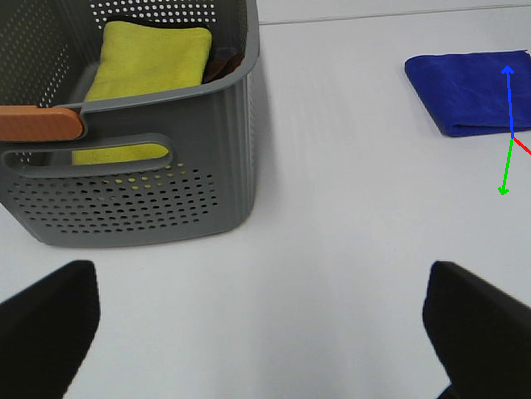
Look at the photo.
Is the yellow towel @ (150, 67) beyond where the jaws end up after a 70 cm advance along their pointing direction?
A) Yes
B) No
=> B) No
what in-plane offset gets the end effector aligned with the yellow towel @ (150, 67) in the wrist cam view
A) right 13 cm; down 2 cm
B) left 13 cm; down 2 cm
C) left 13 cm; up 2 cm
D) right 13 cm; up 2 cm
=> C) left 13 cm; up 2 cm
